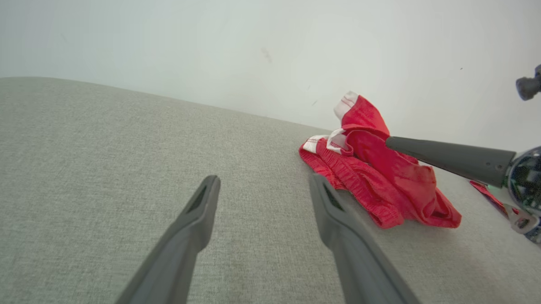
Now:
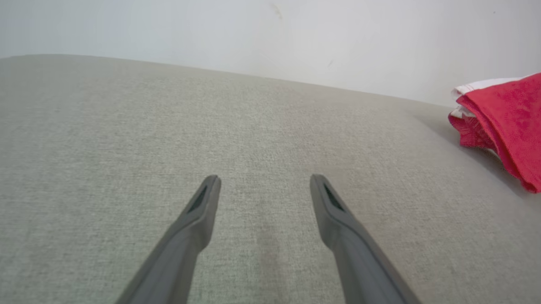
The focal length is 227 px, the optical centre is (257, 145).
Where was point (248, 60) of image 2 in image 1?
[241, 83]
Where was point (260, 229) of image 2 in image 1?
[243, 239]
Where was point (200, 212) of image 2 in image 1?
on the gripper
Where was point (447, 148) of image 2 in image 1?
hidden
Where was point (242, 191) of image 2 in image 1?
[229, 206]
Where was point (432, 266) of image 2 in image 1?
hidden
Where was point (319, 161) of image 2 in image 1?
[299, 181]
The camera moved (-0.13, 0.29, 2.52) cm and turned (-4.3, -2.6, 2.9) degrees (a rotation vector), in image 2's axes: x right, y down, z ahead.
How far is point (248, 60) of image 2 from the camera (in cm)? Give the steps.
Match in image 1: (241, 83)
Lens distortion: small
Without the rotation = (241, 83) rotated by (4.3, 2.6, -2.9) degrees = (247, 65)
Parallax in y = 65 − 60 = 5 px, too small to triangulate
Depth ≈ 53.3 cm
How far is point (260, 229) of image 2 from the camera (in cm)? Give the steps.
Match in image 1: (243, 239)
Lens distortion: small
Without the rotation = (243, 239) rotated by (4.3, 2.6, -2.9) degrees = (258, 220)
Parallax in y = 220 − 229 = -9 px, too small to triangulate
Depth ≈ 14.5 cm
